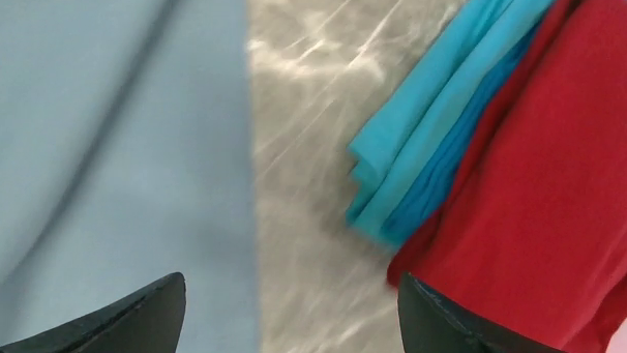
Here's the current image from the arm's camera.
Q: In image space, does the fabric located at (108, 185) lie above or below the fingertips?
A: The fabric located at (108, 185) appears above the fingertips in the picture.
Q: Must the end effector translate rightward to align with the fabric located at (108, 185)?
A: no
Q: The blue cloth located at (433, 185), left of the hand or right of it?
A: Right, judging by the image.
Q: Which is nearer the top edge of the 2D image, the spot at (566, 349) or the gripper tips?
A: The gripper tips are nearer the top of the 2D image than the spot at (566, 349).
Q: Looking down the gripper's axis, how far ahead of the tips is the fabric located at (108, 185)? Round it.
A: 5 centimeters or so.
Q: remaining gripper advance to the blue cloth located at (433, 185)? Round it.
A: Approximately 9 centimeters.
